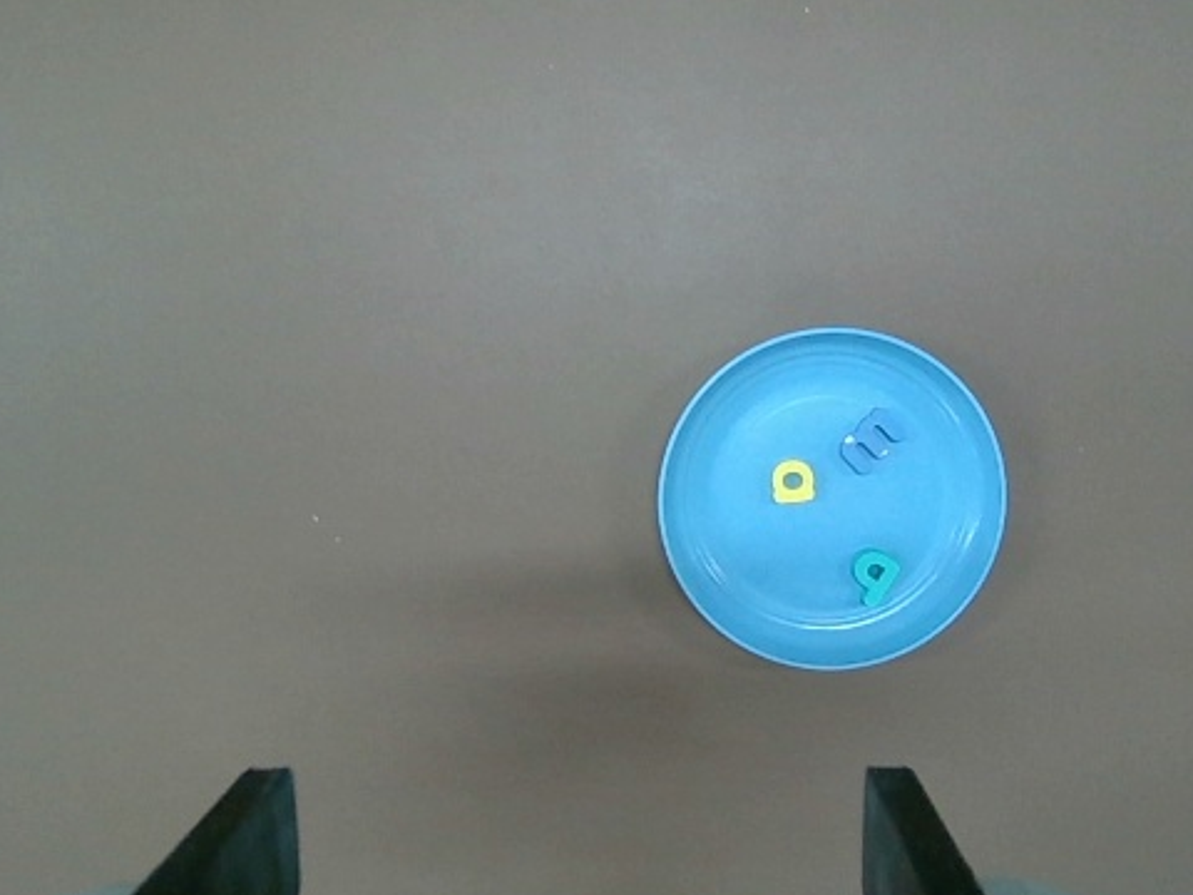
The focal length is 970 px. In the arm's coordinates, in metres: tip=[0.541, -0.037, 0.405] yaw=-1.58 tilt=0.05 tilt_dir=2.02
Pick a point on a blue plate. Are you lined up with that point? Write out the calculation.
Blue plate: at (831, 478)
Going straight down, the gripper lands at: (661, 452)
Error right in the picture ≈ 0.100 m
Error up in the picture ≈ -0.016 m
Picture right, in the arm's axes = (cos(yaw), sin(yaw)) = (cos(-1.58), sin(-1.58)) = (-0.009, -1.000)
Picture up, in the arm's axes = (-sin(yaw), cos(yaw)) = (1.000, -0.009)
Move = error right × picture right + error up × picture up = 0.100 × (-0.009, -1.000) + (-0.016) × (1.000, -0.009) = (-0.017, -0.100) m
New position = tip + move = (0.541, -0.037) + (-0.017, -0.100) = (0.524, -0.137) m
Length of the move = √((-0.017)² + (-0.100)²) = 0.101 m
Lined up (within 0.02 m)? 0.101 ≥ 0.02, so no
